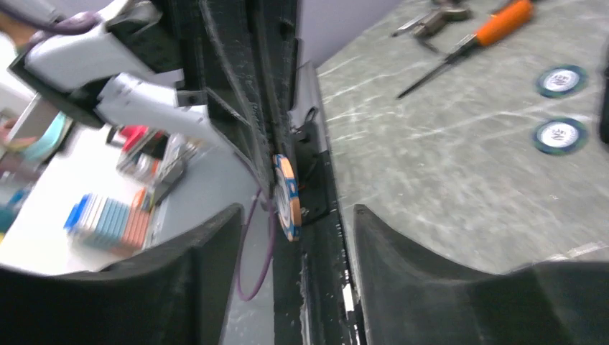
How far forward is the orange-handled screwdriver, measured from the fingertips along where the gripper points? Tell me briefly.
Answer: Estimated 29.6 cm.
What side-to-side motion aligns the claw with the orange-handled screwdriver? Tell me briefly.
Answer: Something like 24.1 cm to the right.
